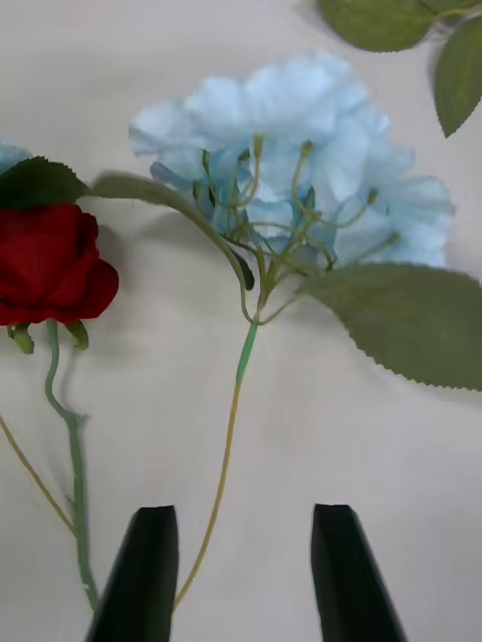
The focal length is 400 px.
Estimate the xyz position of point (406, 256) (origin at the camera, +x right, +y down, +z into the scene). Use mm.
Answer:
(98, -38, 227)

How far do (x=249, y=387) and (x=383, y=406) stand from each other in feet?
0.279

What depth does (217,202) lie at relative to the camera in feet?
0.758

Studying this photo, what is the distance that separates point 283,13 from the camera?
0.246 meters

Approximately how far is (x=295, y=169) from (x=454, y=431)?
0.185 meters

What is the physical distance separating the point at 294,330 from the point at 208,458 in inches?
4.06

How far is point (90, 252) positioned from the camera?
0.774 ft

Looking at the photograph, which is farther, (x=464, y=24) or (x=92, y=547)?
(x=92, y=547)

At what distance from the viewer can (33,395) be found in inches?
10.94

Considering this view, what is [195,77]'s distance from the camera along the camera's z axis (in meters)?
0.255

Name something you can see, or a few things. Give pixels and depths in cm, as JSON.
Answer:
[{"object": "red flower", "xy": [51, 266], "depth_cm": 21.6}]

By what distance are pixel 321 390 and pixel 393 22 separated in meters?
0.229

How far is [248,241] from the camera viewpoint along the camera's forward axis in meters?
0.242

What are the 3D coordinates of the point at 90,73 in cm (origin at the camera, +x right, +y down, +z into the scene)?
(-9.8, -16.8, 26.4)

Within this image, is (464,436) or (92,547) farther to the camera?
(92,547)

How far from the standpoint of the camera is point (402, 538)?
0.248m

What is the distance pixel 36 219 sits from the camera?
216 millimetres
